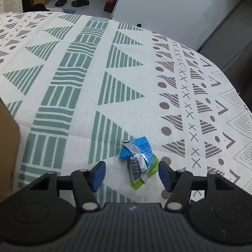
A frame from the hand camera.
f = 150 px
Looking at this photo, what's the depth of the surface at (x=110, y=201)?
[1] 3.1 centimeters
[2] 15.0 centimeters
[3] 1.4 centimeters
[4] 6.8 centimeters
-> 2
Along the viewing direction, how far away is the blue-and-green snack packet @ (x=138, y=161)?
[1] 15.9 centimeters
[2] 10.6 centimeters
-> 1
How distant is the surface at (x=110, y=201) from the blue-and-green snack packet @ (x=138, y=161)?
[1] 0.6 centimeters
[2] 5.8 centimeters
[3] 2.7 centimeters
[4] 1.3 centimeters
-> 2
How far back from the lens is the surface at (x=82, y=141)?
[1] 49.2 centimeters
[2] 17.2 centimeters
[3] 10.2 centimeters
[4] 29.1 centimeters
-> 2
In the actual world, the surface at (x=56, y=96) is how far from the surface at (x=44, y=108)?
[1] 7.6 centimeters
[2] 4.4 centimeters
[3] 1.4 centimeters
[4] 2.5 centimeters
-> 4
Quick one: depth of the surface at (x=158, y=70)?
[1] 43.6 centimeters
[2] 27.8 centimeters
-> 2
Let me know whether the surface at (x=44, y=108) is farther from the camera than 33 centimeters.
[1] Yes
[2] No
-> 2
